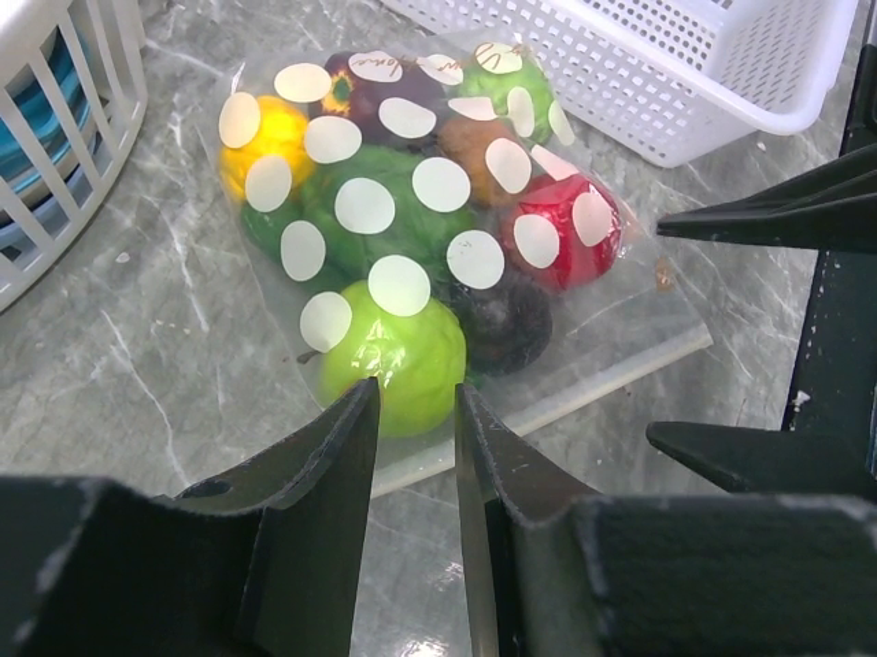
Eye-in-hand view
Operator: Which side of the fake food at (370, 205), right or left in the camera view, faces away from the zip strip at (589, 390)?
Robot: Left.
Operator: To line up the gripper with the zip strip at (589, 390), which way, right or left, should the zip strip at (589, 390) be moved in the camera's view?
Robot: Left.
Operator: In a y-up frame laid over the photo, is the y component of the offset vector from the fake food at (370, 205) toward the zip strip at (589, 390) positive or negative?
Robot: Negative.
